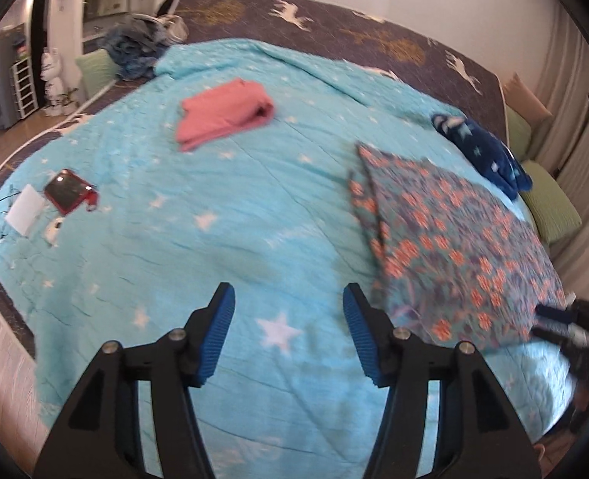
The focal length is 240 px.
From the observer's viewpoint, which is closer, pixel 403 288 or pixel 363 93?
pixel 403 288

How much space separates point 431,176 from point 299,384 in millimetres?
312

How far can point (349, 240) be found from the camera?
19.6 centimetres

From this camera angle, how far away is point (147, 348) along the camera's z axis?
6.8cm

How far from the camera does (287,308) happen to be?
15.3 centimetres

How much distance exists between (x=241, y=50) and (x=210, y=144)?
73.9cm

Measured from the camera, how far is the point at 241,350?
5.17 inches

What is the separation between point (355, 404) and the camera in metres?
0.11

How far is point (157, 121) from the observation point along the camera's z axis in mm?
443

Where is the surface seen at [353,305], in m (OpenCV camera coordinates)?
(0.027, 0.030, 0.103)

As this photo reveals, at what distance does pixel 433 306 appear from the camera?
0.15 m

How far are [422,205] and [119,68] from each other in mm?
1122

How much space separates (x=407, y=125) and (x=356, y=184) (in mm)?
384

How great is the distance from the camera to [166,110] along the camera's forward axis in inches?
18.61

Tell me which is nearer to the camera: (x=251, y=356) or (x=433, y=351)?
(x=433, y=351)

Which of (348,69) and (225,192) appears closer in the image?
(225,192)

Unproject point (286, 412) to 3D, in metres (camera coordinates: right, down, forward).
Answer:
(-0.004, 0.100, 0.111)

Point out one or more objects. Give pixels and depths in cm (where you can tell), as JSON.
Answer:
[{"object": "red phone", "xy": [67, 190]}, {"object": "folded pink garment", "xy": [225, 114], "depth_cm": 36.1}, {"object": "navy star-print garment", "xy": [483, 151], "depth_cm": 40.1}, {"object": "turquoise star quilt", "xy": [229, 232], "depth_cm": 19.3}]
